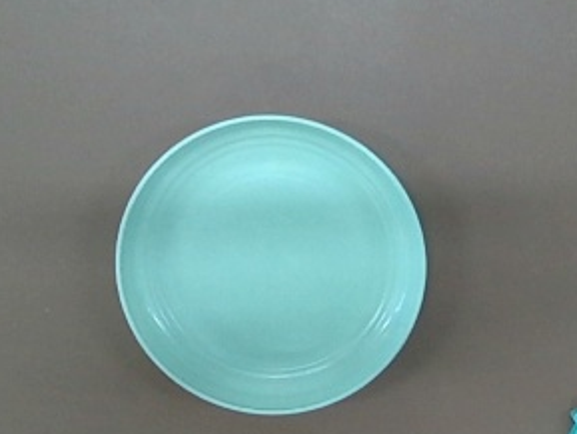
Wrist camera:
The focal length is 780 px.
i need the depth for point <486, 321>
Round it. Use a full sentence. Looking through the camera, point <486, 321> is about 52 centimeters away.
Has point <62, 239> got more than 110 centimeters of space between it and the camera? No.
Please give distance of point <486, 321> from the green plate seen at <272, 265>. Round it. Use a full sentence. A straight line from point <486, 321> to the green plate seen at <272, 265> would be 15 centimeters long.
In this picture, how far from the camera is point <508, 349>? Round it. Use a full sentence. From the viewpoint of this photo, point <508, 349> is 53 centimeters away.
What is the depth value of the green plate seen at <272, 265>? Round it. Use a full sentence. The green plate seen at <272, 265> sits 52 centimeters from the camera.
